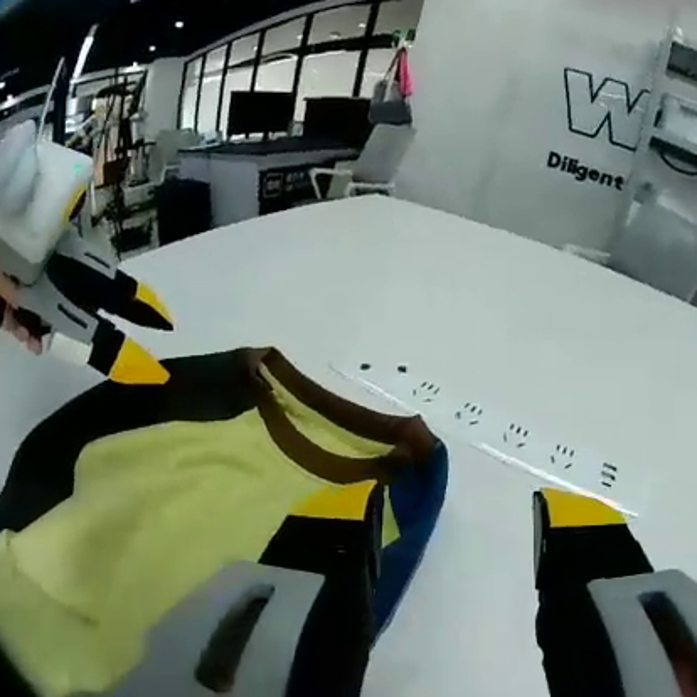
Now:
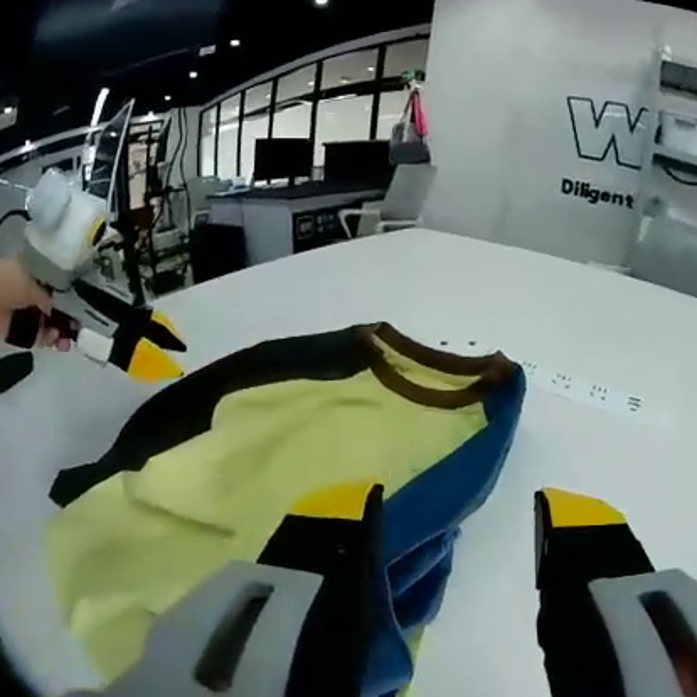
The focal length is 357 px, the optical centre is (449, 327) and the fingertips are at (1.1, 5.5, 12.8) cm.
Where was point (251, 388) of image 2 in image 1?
[120, 432]
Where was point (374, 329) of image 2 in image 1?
[262, 355]
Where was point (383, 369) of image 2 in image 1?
[271, 412]
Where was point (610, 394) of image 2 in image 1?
[578, 459]
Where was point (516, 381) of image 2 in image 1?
[434, 462]
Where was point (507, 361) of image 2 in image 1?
[424, 430]
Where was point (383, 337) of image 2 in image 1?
[272, 368]
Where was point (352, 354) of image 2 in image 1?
[237, 386]
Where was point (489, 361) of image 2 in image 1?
[401, 425]
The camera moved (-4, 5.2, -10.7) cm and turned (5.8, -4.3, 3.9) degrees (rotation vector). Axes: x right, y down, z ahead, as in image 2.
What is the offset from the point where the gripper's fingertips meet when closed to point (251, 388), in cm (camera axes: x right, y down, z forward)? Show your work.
In image 1: (120, 432)
Lens distortion: too large to triangulate
Depth by eye ≈ 27.0 cm
Right of the camera ≈ -17.1 cm
Down from the camera ≈ 5.2 cm
From the fingertips = (right, down, depth) - fingertips = (-17.1, 5.2, 27.0) - (1.1, 5.5, 12.8) = (-18.2, -0.3, 14.2) cm
Would closing now pinch that exact spot? no
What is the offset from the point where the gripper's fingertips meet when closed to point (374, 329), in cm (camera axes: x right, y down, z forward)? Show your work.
In image 1: (262, 355)
Lens distortion: too large to triangulate
Depth by eye ≈ 34.0 cm
Right of the camera ≈ -7.3 cm
Down from the camera ≈ 0.1 cm
From the fingertips = (right, down, depth) - fingertips = (-7.3, 0.1, 34.0) - (1.1, 5.5, 12.8) = (-8.4, -5.4, 21.2) cm
Would closing now pinch that exact spot? no
